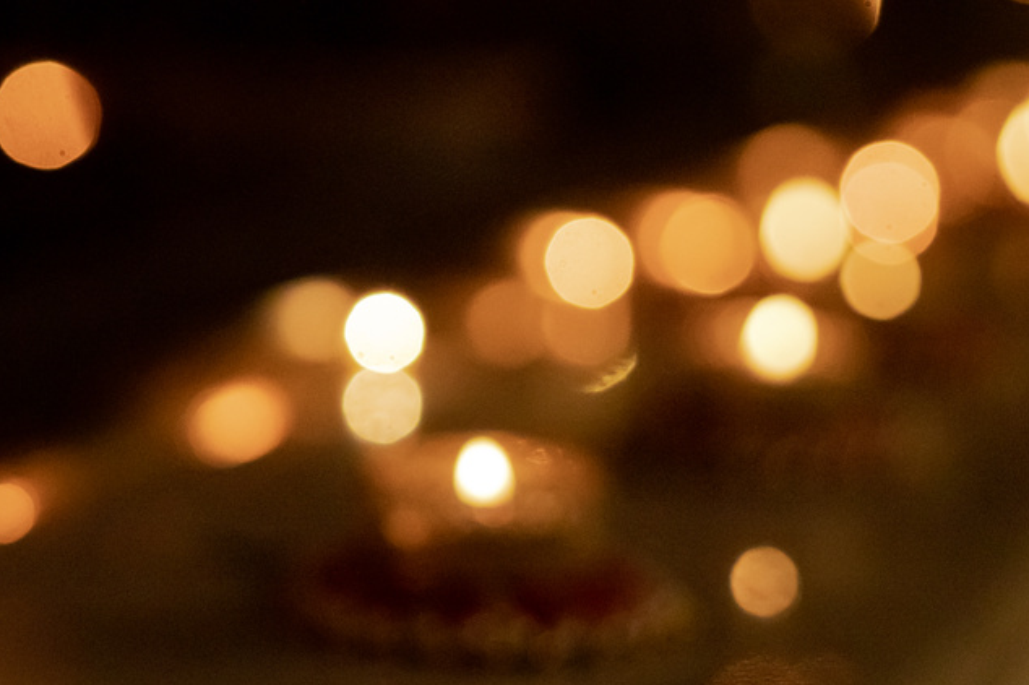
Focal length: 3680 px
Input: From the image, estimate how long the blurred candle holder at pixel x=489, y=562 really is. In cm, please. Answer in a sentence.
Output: I'd put the blurred candle holder at pixel x=489, y=562 at 6.6 centimetres.
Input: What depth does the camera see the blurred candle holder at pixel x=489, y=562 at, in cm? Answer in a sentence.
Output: It's about 66.3 centimetres away.
